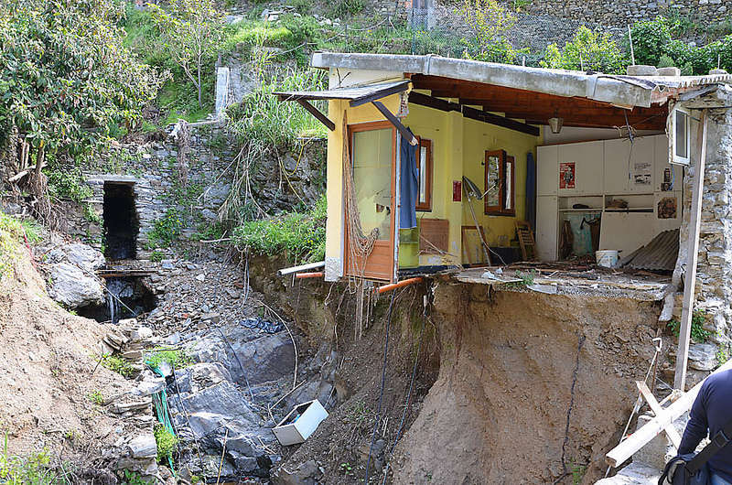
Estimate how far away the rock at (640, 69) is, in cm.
737.9
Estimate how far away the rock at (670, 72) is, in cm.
752.7
